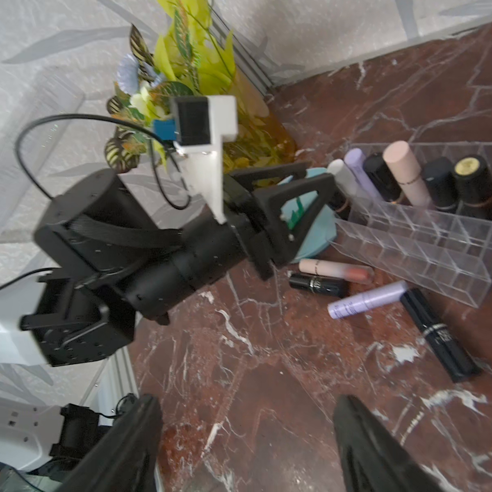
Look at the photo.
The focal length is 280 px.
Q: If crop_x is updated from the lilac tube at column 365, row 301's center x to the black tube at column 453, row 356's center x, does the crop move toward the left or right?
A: right
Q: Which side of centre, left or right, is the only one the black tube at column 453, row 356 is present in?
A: right
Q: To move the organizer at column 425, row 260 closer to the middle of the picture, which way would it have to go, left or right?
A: left
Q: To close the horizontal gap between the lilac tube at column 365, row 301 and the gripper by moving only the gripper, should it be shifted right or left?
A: right
